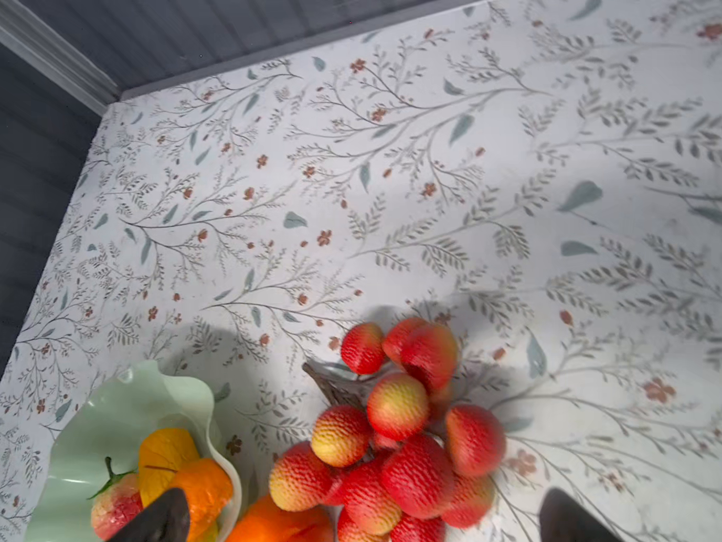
Operator: Which side of the orange seen at [168, 449], right or left, should a spoon go if it must sit between the orange seen at [168, 449] and the red-green strawberry-like fruit seen at [416, 473] in the picture?
Robot: right
Operator: If only the gripper can be moved, which way, left or right, should it go in the camera image to line up with the orange seen at [168, 449]?
Robot: left
